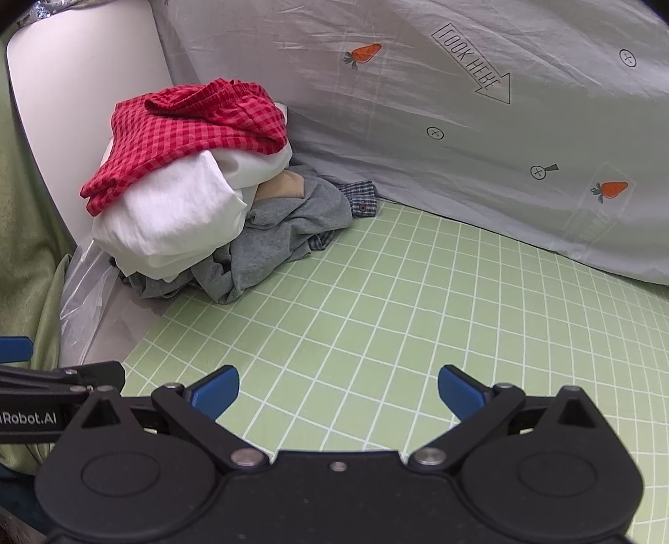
- sensor-to-white garment at (167, 218) distance: 27cm.
- proximity winner the green grid mat at (397, 301) vs the red checked garment at (188, 134): The red checked garment.
- the surface at (456, 283) camera range: 42cm.
- farther from lens, the surface at (377, 250) or the surface at (345, 412): The surface at (377, 250).
- estimated depth of the surface at (323, 252): 48cm.
- the surface at (412, 58) compared to the surface at (333, 97), nearer: The surface at (412, 58).
- the surface at (430, 170) depth (from camera): 52cm.
